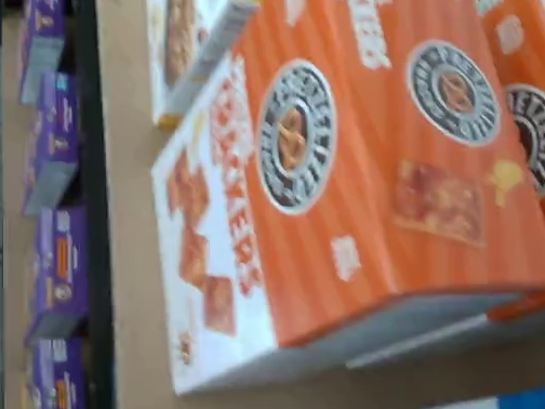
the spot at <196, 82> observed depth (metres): 0.37
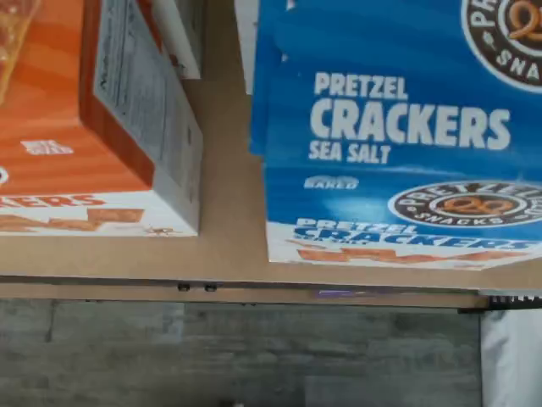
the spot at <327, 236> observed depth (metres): 0.23
